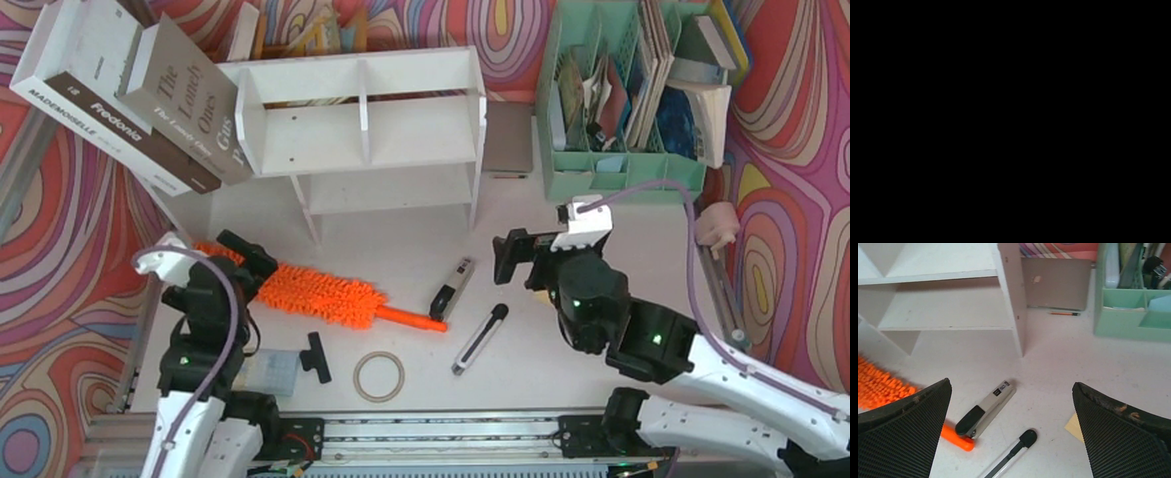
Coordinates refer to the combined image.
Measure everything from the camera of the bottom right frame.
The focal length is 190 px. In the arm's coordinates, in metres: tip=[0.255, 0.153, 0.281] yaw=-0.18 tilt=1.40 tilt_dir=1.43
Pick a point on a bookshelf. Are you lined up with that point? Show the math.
Bookshelf: at (1010, 302)
Where the gripper would land if it went straight down: (1036, 438)
Offset right in the image ≈ -0.023 m
Offset up in the image ≈ 0.186 m
Image right, in the arm's axes = (cos(yaw), sin(yaw)) = (cos(-0.18), sin(-0.18)) = (0.984, -0.179)
Image up, in the arm's axes = (-sin(yaw), cos(yaw)) = (0.179, 0.984)
Move = offset right * image right + offset up * image up = -0.023 * (0.984, -0.179) + 0.186 * (0.179, 0.984) = (0.011, 0.187) m
Target = tip + move = (0.255, 0.153) + (0.011, 0.187) = (0.266, 0.340) m
Distance to move = sqrt(0.011^2 + 0.187^2) = 0.187 m
Lined up (within 0.02 m)? 0.187 >= 0.02, so no
